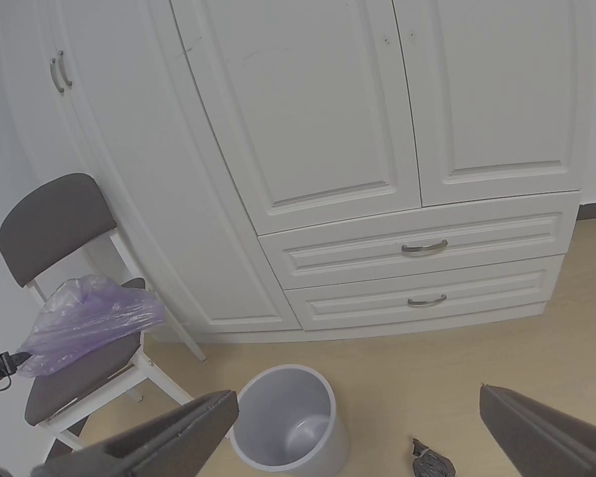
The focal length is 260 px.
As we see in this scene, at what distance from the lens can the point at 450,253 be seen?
56.2 centimetres

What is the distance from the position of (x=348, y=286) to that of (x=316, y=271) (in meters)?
0.097

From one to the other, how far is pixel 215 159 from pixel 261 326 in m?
0.559

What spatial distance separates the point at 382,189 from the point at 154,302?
55.5cm

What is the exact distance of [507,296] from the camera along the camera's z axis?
0.584m

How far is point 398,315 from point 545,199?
0.500 m

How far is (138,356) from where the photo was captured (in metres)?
0.489

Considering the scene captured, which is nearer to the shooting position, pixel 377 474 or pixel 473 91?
pixel 473 91

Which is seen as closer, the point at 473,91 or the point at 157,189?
the point at 473,91

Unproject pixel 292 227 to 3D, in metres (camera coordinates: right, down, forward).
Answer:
(-0.012, -0.026, 0.634)

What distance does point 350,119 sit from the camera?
0.473 metres

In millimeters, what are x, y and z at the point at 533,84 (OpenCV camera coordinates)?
(418, -305, 331)

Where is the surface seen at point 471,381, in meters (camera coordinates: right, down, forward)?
(0.457, 0.385, 0.548)

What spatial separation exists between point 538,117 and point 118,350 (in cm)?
95.2

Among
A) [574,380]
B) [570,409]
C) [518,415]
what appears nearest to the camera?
[518,415]

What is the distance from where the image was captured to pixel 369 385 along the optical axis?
2.180 ft

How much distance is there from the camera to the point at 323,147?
0.516m

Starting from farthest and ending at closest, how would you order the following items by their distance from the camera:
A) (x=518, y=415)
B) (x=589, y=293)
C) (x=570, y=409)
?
(x=589, y=293) > (x=570, y=409) > (x=518, y=415)

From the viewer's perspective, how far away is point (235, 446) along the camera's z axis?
420 mm

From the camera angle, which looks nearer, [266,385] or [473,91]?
[473,91]

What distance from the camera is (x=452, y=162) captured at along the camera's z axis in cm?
46.1

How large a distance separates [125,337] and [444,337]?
0.846 meters

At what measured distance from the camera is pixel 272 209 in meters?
0.620
